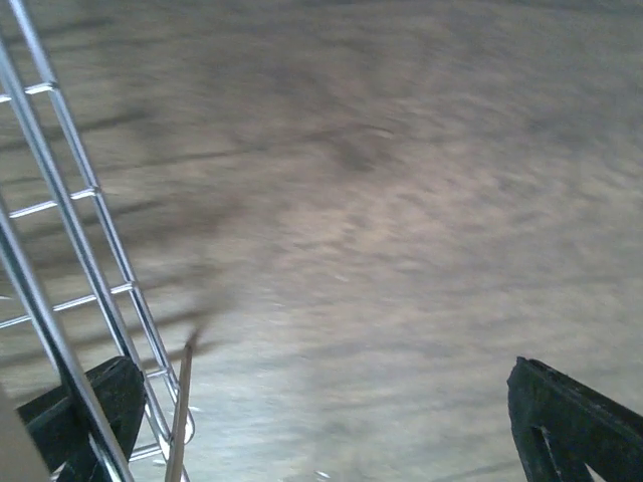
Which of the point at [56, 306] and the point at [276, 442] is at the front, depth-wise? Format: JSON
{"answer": "point at [56, 306]"}

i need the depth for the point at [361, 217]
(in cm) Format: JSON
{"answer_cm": 14.7}

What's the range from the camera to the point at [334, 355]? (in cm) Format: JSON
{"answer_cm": 15.9}

